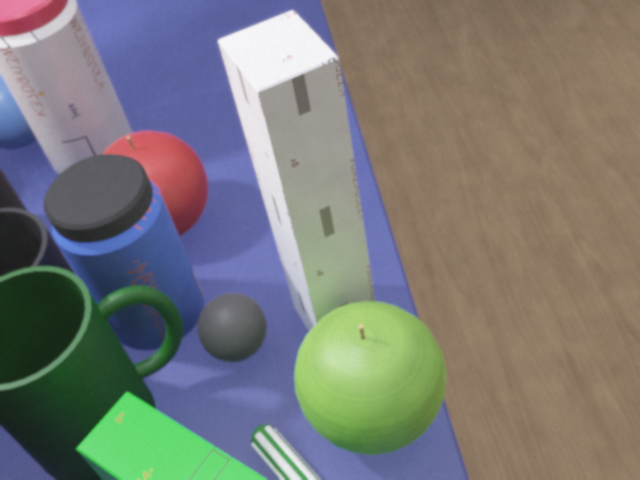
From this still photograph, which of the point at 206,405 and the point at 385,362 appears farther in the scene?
the point at 206,405

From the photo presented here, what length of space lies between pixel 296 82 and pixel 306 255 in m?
0.11

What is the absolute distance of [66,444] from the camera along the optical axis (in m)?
0.40

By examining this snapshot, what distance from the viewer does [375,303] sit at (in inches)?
15.99

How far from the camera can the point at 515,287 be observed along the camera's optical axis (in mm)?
1487

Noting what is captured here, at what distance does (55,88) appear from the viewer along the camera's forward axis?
54.0cm

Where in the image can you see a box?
(302,160)

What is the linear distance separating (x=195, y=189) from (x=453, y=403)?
0.94m

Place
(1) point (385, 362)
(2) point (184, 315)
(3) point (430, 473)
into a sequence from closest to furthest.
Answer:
1. (1) point (385, 362)
2. (3) point (430, 473)
3. (2) point (184, 315)

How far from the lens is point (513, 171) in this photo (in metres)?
1.70

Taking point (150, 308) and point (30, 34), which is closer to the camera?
point (150, 308)

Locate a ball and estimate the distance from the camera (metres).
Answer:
(232,327), 0.444 metres

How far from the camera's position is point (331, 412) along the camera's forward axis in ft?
1.24

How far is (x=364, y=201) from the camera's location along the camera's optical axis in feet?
1.80

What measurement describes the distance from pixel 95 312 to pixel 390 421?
159mm

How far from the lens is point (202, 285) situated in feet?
1.70

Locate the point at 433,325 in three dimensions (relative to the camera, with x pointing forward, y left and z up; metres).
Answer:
(1.456, -0.220, -0.166)

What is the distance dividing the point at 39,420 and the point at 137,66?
42.0 cm

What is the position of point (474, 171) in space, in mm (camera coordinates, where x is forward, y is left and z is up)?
(1715, -353, 157)
